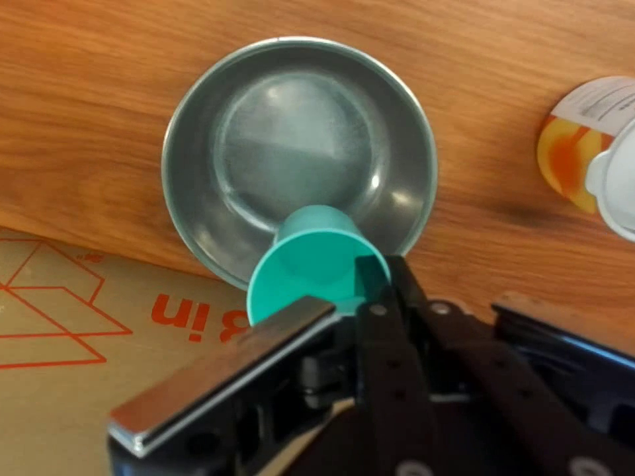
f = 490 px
What's the as-the-crow-flies distance from the spot at pixel (391, 333) to the spot at pixel (273, 25)?
A: 12.3 cm B: 18.6 cm
Answer:
B
what depth is the spot at pixel (273, 25) at
A: 24.2 cm B: 34.4 cm
Answer:
A
need distance the spot at pixel (557, 227) to the spot at pixel (336, 87)
A: 57.9 cm B: 16.0 cm C: 30.4 cm
Answer:
B
